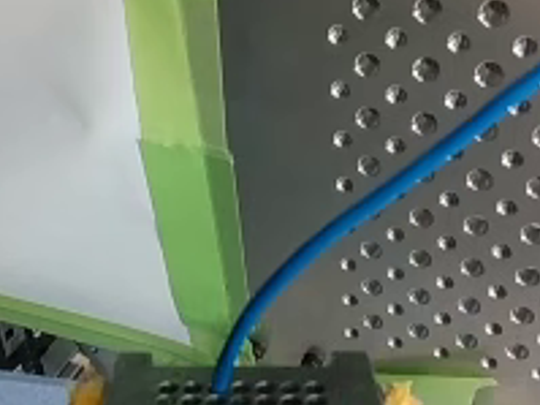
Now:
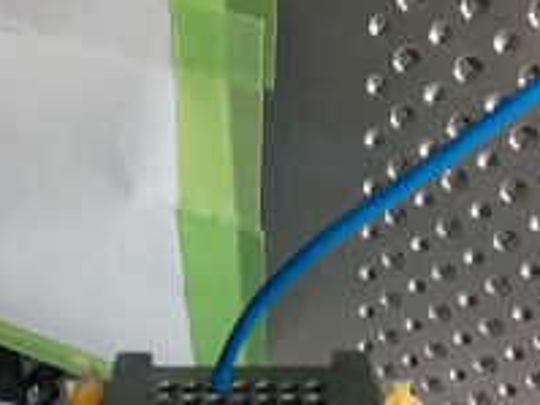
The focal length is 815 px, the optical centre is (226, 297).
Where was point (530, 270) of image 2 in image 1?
[511, 159]
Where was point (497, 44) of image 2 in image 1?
out of view
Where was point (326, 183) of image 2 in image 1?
[292, 91]
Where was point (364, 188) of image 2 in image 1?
[332, 93]
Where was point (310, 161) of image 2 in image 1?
[273, 69]
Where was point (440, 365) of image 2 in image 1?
[427, 274]
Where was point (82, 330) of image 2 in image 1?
[56, 285]
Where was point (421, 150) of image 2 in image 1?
[388, 41]
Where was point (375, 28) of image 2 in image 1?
out of view
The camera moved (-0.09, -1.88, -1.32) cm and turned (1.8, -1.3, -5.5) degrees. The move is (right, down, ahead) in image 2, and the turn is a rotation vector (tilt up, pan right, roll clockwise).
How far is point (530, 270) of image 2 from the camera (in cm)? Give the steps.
Same point in image 1: (511, 159)
Lens distortion: small
Without the rotation = (511, 159) rotated by (-1.8, 1.3, 5.5) degrees = (541, 213)
Disparity in y = 213 − 270 = -57 px
Pixels from centre = 213 − 297 = -84 px
Depth = (focal length × move down − pixels from centre × move ahead) / disparity = (815 × (-1.88) − (-84) × (-1.32)) / (-57) = (-1532.2 − 110.88) / (-57) = -1643.08 / (-57) = 28.8 cm
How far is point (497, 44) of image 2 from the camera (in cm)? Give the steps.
Same point in image 1: out of view, so can't triangulate
Depth ≈ 25.1 cm
